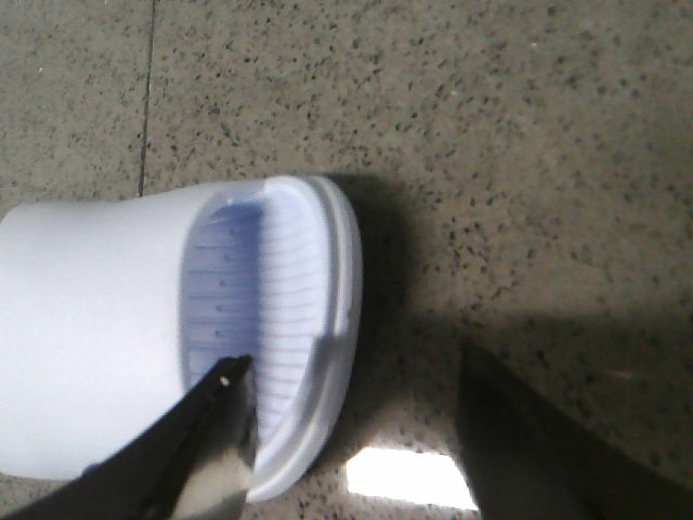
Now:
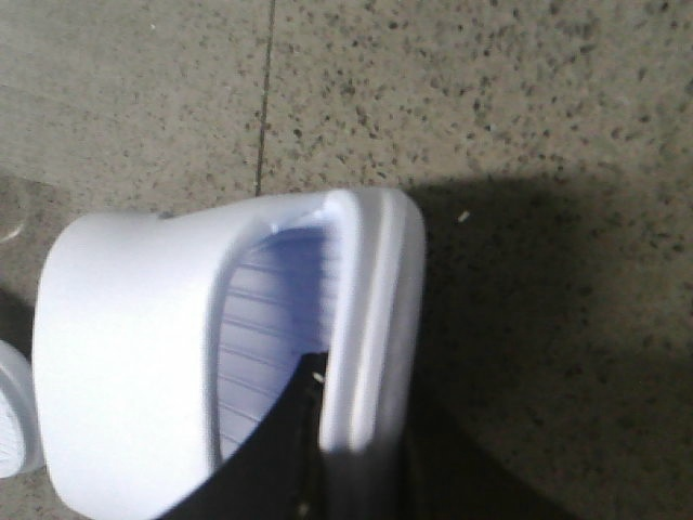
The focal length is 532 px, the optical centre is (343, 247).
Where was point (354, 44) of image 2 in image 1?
[217, 75]
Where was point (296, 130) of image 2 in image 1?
[172, 146]
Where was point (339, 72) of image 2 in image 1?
[206, 97]
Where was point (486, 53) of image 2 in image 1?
[313, 77]
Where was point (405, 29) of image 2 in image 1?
[256, 62]
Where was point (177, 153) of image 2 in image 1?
[65, 176]
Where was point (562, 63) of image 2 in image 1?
[362, 81]
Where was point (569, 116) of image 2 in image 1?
[369, 118]
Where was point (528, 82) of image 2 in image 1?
[342, 96]
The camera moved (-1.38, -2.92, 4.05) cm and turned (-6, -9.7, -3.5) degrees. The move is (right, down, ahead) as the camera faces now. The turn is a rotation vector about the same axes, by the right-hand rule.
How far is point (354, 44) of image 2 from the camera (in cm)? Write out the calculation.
Match in image 1: (217, 75)
Lens distortion: small
Without the rotation = (217, 75) rotated by (6, 9.7, 3.5) degrees = (319, 11)
Shift in x = 319 − 354 = -35 px
Pixels from centre = 319 − 343 = -24 px
Depth = (focal length × move right − pixels from centre × move ahead) / shift = (532 × (-1.38) − (-24) × 4.05) / (-35) = (-734.16 − (-97.2)) / (-35) = -636.96 / (-35) = 18.2 cm
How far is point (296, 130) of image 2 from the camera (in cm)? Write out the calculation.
Match in image 1: (172, 146)
Lens distortion: small
Without the rotation = (172, 146) rotated by (6, 9.7, 3.5) degrees = (272, 84)
Shift in y = 84 − 130 = -46 px
Pixels from centre = 84 − 247 = -163 px
Depth = (focal length × move down − pixels from centre × move ahead) / shift = (532 × (-2.92) − (-163) × 4.05) / (-46) = (-1553.44 − (-660.15)) / (-46) = -893.29 / (-46) = 19.4 cm
